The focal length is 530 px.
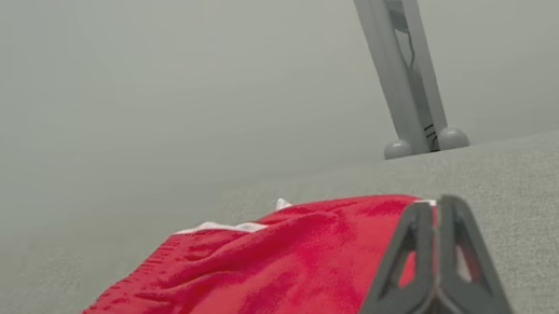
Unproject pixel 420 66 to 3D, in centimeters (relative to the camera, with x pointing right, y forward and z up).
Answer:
(17.0, 63.7, 11.0)

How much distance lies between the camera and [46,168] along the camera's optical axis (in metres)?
0.890

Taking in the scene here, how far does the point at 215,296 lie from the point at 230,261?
0.071 feet

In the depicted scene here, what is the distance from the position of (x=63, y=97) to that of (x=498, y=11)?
22.97 inches

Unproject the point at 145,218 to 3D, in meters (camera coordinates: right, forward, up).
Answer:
(-0.102, 0.474, -0.049)

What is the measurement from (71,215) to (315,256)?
72.8 cm

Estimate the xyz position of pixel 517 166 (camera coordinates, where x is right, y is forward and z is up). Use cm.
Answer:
(15.5, 33.0, -0.8)

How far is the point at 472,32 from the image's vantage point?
1.941ft

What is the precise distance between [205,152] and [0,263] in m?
0.325

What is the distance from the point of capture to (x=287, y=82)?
2.287ft

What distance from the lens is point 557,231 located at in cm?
26.1

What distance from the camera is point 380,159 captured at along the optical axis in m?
0.720

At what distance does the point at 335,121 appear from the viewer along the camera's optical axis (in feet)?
2.324

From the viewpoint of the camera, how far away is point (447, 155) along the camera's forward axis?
38.0 cm

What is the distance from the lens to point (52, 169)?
0.887m

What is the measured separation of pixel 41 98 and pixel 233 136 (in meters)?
0.263

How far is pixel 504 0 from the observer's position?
0.558 metres
